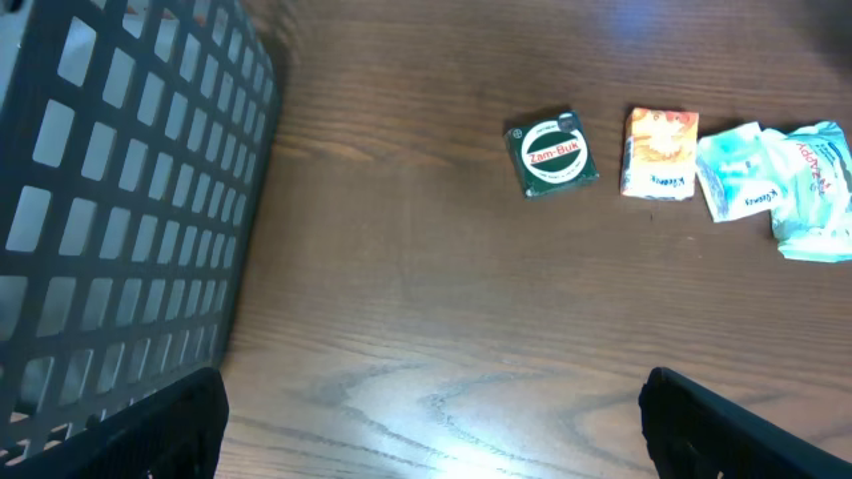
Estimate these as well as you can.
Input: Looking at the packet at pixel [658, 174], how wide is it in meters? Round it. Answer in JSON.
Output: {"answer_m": 0.06}
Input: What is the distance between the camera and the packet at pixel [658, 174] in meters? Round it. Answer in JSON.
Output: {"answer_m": 0.36}
